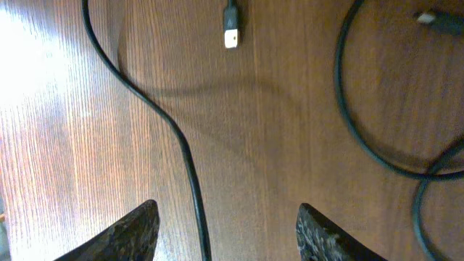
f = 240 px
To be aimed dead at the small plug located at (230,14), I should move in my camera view up.
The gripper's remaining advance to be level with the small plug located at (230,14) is 15 cm.
